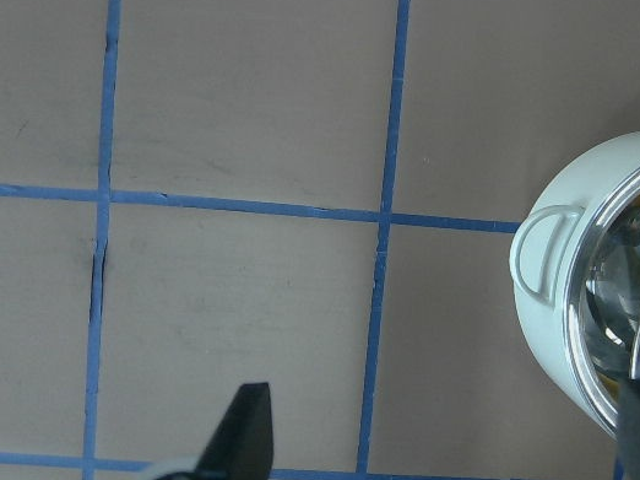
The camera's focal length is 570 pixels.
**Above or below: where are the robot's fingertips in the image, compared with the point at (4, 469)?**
above

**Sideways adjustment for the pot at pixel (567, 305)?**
10.1 cm to the right

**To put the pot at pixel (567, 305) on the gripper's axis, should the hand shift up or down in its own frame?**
down

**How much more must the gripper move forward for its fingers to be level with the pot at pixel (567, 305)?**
21.1 cm

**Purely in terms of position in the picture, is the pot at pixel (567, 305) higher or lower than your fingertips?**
higher

